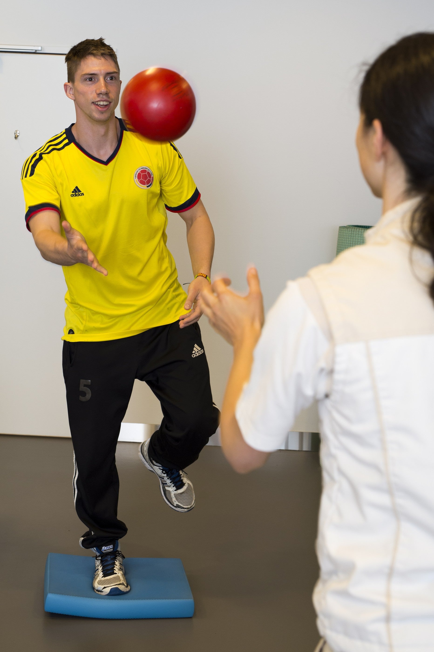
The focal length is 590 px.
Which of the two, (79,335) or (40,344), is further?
(40,344)

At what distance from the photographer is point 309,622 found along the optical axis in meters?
2.05

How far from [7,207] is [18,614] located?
7.78ft

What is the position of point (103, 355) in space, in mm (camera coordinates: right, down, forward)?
(-418, 110, 2170)

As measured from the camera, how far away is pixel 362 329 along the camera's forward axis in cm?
71

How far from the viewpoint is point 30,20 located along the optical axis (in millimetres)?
3441

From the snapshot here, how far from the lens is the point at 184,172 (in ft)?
7.64

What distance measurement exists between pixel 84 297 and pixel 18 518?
3.88 feet

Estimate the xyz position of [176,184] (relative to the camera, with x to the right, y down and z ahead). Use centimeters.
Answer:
(-16, -55, 228)

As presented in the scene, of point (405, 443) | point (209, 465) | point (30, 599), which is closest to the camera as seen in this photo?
point (405, 443)

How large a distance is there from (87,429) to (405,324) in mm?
1642

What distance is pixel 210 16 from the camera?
11.3 feet

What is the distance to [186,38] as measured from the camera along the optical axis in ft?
11.4

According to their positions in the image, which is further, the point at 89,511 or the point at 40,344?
the point at 40,344

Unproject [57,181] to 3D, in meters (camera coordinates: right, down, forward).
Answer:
(-0.56, -0.51, 2.08)

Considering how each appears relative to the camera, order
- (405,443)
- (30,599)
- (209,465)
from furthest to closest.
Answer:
(209,465) > (30,599) > (405,443)

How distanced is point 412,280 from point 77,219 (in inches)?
63.7

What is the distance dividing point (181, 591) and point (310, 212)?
2.38 meters

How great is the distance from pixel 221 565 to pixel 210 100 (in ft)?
8.47

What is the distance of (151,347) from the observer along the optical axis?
2219 mm

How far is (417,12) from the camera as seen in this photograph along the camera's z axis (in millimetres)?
3494

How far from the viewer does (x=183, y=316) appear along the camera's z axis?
2047mm

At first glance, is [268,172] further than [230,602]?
Yes
